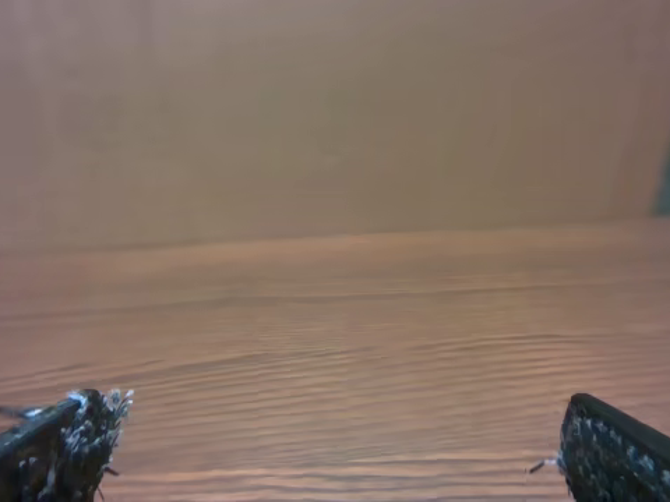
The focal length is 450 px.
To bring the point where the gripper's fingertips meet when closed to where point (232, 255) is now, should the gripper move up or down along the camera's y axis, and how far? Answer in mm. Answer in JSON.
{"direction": "up", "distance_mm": 28}

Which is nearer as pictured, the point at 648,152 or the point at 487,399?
the point at 487,399

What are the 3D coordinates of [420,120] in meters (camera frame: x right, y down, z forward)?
(0.111, -0.168, 0.580)

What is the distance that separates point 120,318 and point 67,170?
24.5 cm

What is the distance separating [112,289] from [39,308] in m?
0.075

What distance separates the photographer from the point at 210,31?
0.531 metres

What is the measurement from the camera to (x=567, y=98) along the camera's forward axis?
57.4 centimetres

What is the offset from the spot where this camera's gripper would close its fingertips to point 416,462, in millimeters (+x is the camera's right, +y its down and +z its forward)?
(52, 105, 203)

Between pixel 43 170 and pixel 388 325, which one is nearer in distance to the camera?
pixel 388 325

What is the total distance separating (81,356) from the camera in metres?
0.421

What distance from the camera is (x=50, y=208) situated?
24.13 inches

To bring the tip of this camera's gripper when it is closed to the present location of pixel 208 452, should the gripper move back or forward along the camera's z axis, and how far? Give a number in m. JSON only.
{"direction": "forward", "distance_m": 0.220}

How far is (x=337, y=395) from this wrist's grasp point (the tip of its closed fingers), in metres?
0.275

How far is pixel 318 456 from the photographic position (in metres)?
0.306

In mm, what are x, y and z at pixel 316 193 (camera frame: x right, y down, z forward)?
(-25, -79, 616)

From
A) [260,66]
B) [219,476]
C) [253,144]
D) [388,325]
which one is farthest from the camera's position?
[253,144]

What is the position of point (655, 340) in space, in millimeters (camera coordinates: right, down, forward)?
(285, 80, 393)

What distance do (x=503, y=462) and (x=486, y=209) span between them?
408mm

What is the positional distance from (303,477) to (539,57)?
0.540 meters

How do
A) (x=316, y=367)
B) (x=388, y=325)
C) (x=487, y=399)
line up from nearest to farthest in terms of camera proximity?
(x=487, y=399) → (x=316, y=367) → (x=388, y=325)

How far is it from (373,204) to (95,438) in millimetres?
556

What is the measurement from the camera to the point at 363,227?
2.097 ft

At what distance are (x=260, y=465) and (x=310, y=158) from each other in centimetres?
39.6

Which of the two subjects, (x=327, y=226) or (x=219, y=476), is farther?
(x=327, y=226)

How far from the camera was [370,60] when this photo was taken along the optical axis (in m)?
0.548

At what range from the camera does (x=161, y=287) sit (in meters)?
0.530

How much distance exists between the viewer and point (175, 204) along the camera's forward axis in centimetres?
61.6
